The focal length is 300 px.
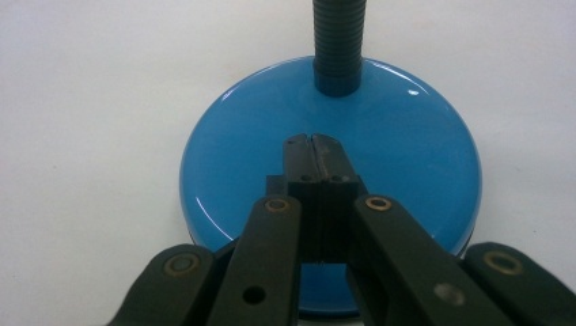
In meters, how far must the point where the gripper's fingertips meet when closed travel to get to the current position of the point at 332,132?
0.036

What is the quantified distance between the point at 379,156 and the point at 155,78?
0.580ft

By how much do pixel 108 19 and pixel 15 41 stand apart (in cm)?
8.4

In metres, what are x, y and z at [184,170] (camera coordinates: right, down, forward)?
(-0.049, 0.004, 0.139)

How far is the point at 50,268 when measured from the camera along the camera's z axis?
14.0 centimetres

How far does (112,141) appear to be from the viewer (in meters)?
0.186

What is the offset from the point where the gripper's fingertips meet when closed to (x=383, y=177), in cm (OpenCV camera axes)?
(3.1, 0.0, 1.1)

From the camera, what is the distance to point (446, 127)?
13.5 cm

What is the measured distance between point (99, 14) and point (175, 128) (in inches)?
7.83

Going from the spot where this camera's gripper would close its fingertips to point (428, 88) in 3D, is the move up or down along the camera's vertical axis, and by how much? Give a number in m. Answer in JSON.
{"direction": "up", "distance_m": 0.044}

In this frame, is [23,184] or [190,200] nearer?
[190,200]

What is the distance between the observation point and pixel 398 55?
0.206 metres

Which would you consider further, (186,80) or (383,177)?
(186,80)

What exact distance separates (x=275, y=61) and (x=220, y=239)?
14.5 cm

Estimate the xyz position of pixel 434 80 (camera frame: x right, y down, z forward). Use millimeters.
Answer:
(93, -52, 187)

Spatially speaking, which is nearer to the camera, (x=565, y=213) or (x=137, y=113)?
(x=565, y=213)

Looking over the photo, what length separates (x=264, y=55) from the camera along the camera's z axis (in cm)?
22.2

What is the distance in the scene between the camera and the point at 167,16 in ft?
0.891

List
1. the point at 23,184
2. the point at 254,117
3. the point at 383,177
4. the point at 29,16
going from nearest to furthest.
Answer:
1. the point at 383,177
2. the point at 254,117
3. the point at 23,184
4. the point at 29,16

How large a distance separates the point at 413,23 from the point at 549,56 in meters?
0.089

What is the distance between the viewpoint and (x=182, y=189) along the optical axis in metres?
0.134

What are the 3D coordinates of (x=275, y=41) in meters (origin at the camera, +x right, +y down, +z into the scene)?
(-0.010, -0.095, 0.230)

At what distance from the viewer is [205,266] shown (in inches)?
2.19

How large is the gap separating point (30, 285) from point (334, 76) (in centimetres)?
17.4

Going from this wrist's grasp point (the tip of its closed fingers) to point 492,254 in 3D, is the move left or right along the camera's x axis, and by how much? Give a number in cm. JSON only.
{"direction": "right", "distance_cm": 3.2}

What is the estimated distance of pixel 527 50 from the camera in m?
0.195

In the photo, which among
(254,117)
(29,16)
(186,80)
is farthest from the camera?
(29,16)
